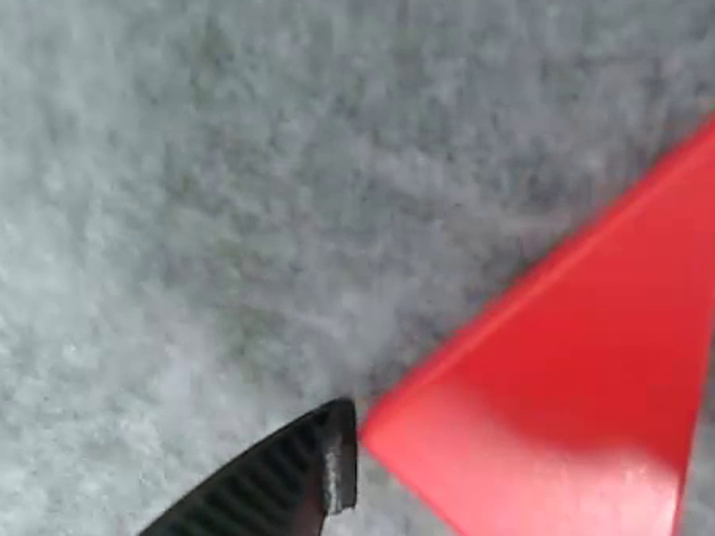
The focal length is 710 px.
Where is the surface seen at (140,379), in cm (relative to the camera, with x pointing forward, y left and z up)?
(12.5, 3.7, -1.9)

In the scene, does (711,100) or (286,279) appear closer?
(711,100)

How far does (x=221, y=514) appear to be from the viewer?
0.310 feet

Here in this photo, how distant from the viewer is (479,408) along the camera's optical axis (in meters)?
0.105

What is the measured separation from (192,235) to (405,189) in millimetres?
35

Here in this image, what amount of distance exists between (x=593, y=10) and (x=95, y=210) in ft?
0.258

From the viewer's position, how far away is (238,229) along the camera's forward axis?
0.366 feet

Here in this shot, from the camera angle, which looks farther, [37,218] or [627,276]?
[37,218]

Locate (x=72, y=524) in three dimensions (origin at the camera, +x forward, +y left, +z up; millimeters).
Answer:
(139, 55, -49)

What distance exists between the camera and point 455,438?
0.107 m

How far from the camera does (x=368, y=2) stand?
0.096 meters

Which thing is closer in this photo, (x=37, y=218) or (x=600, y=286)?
(x=600, y=286)

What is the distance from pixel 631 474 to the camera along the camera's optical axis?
0.102 m

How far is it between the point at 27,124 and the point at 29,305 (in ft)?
0.100

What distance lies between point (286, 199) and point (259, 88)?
16mm

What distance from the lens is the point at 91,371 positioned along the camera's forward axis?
0.127 meters

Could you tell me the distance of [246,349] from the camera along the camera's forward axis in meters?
0.118

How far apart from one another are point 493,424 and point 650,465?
0.077ft

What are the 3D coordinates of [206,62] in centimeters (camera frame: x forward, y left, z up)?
(10.4, 2.1, 2.9)

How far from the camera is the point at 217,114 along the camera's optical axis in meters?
0.106

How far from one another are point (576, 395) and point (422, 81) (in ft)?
0.161
